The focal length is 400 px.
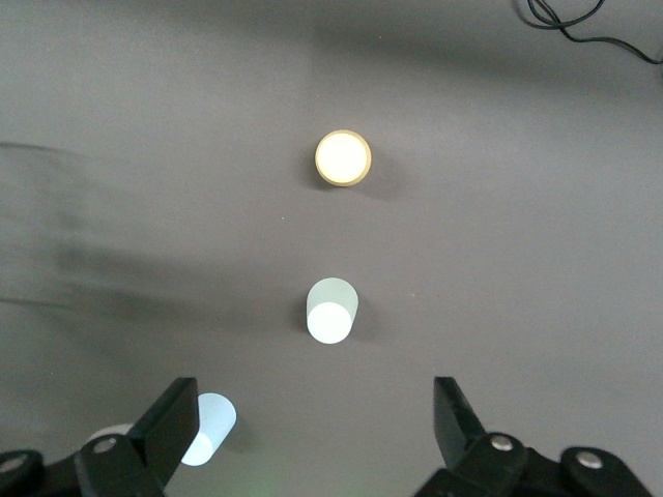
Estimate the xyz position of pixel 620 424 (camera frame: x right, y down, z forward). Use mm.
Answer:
(441, 269, 612)

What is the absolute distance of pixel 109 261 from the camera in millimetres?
592

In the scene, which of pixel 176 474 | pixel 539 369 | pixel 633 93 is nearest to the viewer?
pixel 633 93

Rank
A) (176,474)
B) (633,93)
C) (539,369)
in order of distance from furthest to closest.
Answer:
(176,474), (539,369), (633,93)

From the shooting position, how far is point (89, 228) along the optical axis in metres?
0.583

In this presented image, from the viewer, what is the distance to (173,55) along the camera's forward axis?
532 mm

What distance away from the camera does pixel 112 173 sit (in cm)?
56.6

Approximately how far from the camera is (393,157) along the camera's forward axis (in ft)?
1.797

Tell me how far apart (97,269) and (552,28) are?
2.335 feet

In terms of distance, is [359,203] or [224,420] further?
[224,420]

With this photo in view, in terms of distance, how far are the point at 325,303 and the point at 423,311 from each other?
16.8 cm

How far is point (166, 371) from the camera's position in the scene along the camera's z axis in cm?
62.4

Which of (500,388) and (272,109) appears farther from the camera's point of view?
(500,388)

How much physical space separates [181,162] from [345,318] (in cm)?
31.4

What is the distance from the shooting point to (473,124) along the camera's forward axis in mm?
535

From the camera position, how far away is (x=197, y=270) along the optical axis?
23.21 inches

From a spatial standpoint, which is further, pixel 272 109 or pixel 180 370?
pixel 180 370

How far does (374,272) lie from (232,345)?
243mm

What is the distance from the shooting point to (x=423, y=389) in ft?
2.013

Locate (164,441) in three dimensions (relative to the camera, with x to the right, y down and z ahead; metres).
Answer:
(-0.053, 0.060, 0.124)

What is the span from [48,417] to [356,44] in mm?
747

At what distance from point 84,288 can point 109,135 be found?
233 millimetres

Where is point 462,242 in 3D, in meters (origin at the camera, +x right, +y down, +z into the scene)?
(0.182, -0.010, 0.567)
